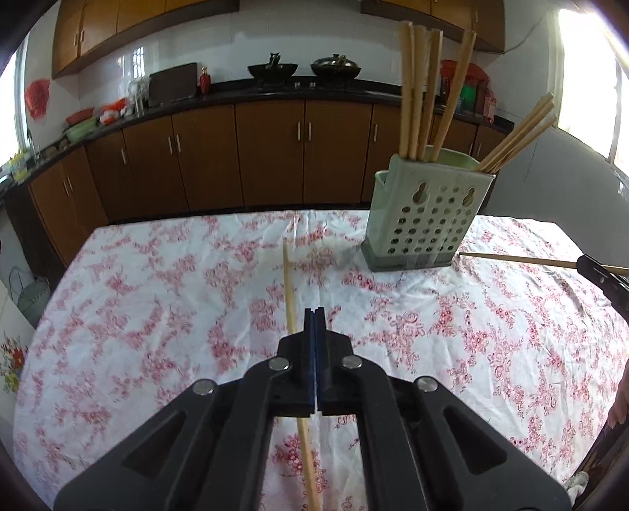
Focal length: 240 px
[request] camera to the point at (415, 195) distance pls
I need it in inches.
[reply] Approximately 8.5 inches.
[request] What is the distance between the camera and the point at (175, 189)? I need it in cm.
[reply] The camera is 130.1 centimetres from the point at (175, 189).
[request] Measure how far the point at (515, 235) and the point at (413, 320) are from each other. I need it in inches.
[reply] About 14.4 inches, straight-line.
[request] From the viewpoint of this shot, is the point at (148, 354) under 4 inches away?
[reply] no
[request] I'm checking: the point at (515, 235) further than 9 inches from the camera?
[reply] yes
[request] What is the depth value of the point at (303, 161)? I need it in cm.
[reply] Around 131.1 centimetres.
